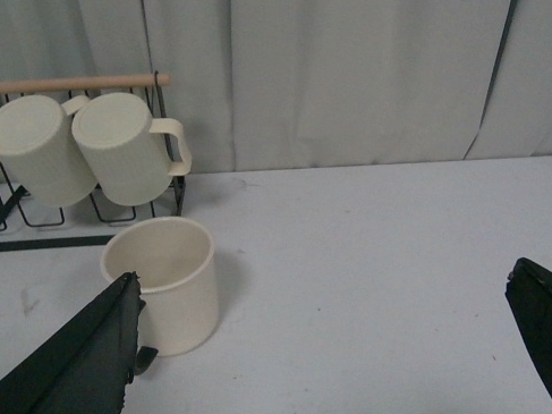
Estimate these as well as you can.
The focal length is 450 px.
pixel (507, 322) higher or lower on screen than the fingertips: lower
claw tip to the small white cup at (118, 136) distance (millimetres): 356
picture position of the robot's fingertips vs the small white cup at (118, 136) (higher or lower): lower
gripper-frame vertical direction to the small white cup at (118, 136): down
